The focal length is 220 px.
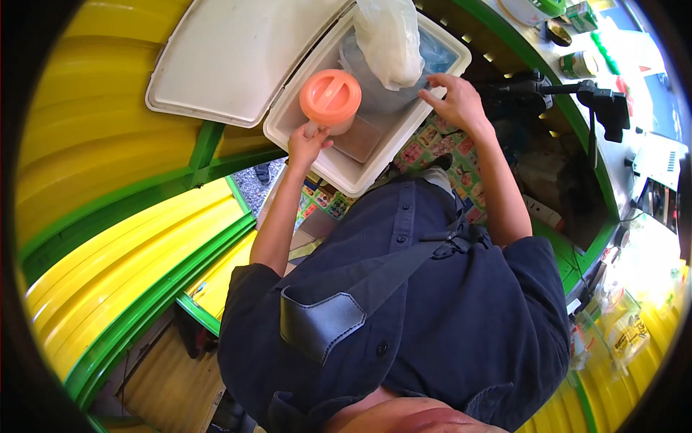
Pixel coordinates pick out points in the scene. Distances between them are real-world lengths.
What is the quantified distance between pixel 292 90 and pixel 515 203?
535 millimetres

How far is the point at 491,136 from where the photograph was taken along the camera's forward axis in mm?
307

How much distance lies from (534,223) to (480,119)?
0.93 metres

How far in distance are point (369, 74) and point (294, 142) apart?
0.25 metres

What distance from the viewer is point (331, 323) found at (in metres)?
0.18

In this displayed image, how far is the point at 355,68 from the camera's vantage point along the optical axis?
1.509 ft

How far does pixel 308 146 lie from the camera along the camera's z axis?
454 mm

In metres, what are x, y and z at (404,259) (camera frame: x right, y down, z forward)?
(0.056, 0.058, 0.251)

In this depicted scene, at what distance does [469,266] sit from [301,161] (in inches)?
14.64

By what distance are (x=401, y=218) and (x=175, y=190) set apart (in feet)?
2.11

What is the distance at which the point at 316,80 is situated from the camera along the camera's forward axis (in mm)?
433

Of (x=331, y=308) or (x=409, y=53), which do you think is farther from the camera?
(x=409, y=53)

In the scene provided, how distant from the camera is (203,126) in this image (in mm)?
450

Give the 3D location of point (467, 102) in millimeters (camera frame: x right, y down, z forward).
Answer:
(189, -179, 308)

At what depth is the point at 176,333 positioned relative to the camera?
5.200 ft

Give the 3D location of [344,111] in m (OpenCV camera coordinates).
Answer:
(-0.024, -0.215, 0.455)

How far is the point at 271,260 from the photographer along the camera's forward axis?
1.368 ft

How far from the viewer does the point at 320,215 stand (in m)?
1.36

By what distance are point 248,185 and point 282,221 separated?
4.552 feet
